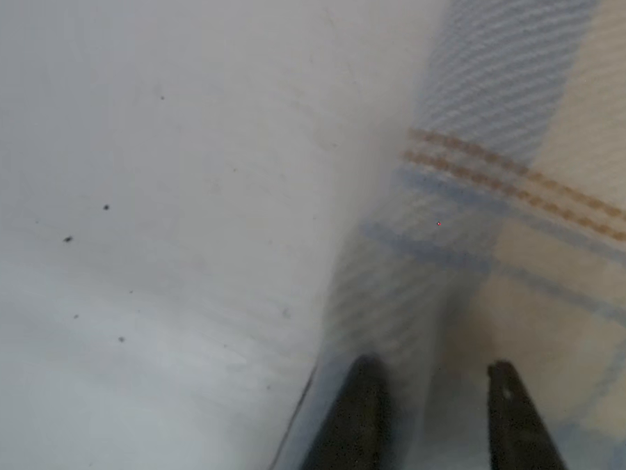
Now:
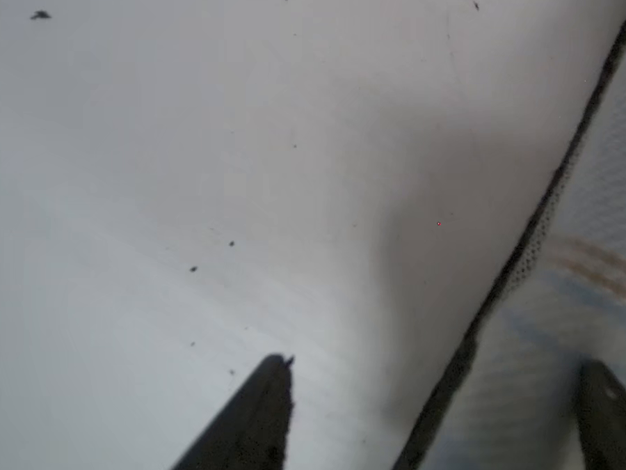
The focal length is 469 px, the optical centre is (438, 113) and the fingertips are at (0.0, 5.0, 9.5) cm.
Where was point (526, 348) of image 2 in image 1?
[372, 249]
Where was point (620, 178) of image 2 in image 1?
[443, 60]
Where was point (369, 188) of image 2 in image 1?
[245, 130]
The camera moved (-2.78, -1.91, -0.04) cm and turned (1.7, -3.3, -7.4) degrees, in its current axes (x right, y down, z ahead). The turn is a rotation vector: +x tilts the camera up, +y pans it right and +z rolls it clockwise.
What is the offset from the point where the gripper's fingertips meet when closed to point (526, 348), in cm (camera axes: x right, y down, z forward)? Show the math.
In image 1: (372, 249)
Lens distortion: small
Without the rotation = (372, 249) rotated by (-1.7, 3.3, 7.4) degrees = (381, 255)
Disparity in x = 381 - 526 = -145 px
Pixels from centre = 381 - 438 = -57 px
Depth = (focal length · move right - pixels from centre · move ahead) / disparity = (469 · (-2.78) - (-57) · (-0.04)) / (-145) = (-1303.82 - 2.28) / (-145) = -1306.1 / (-145) = 9.0 cm
Right of the camera ≈ 1.7 cm
Down from the camera ≈ 4.2 cm
Offset = (right, down, depth) - fingertips = (1.7, 4.2, 9.0) - (0.0, 5.0, 9.5) = (1.7, -0.8, -0.5) cm
Between the fingers? yes
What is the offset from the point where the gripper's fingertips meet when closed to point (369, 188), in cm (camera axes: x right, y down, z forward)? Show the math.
In image 1: (245, 130)
Lens distortion: small
Without the rotation = (245, 130) rotated by (-1.7, 3.3, 7.4) degrees = (274, 121)
Disparity in x = 274 - 369 = -95 px
Pixels from centre = 274 - 438 = -164 px
Depth = (focal length · move right - pixels from centre · move ahead) / disparity = (469 · (-2.78) - (-164) · (-0.04)) / (-95) = (-1303.82 - 6.56) / (-95) = -1310.38 / (-95) = 13.8 cm
Right of the camera = (x - centre x) · depth / focal length = (369 - 438) · 13.8 / 469 = -2.0 cm
Down from the camera = (y - centre y) · depth / focal length = (188 - 113) · 13.8 / 469 = 2.2 cm
Offset = (right, down, depth) - fingertips = (-2.0, 2.2, 13.8) - (0.0, 5.0, 9.5) = (-2.0, -2.8, 4.3) cm
Between the fingers? no
